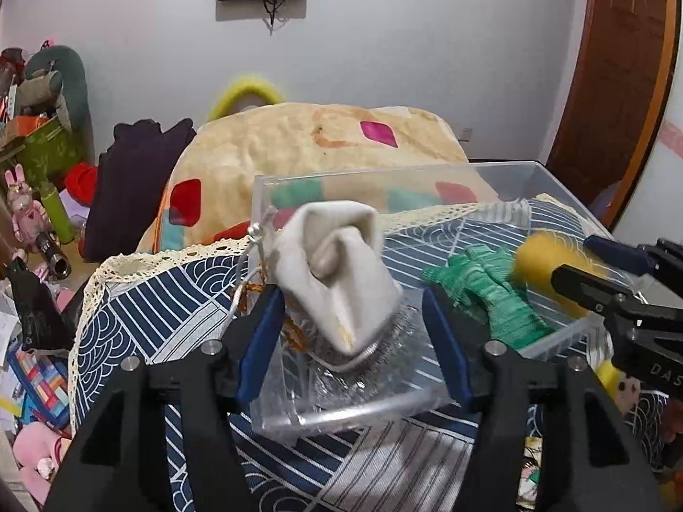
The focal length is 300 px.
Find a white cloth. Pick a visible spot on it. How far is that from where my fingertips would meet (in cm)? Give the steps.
Where the fingertips would meet: pixel (354, 292), depth ≈ 13.1 cm
White cloth: pixel (326, 261), depth ≈ 12.3 cm
Ahead = object depth − fingertip depth = 12.3 − 13.1 = -0.8 cm
Right of the fingertips ≈ -1.2 cm
Down from the fingertips ≈ -1.6 cm
Straight-line distance = √(ahead² + right² + down²) = √((-0.8)² + (-1.2)² + (-1.6)²) = 2.2 cm
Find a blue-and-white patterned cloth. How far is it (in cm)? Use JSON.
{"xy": [374, 460], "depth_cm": 12.3}
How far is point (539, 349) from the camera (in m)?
0.105
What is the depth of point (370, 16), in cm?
116.8
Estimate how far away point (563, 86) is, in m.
1.638
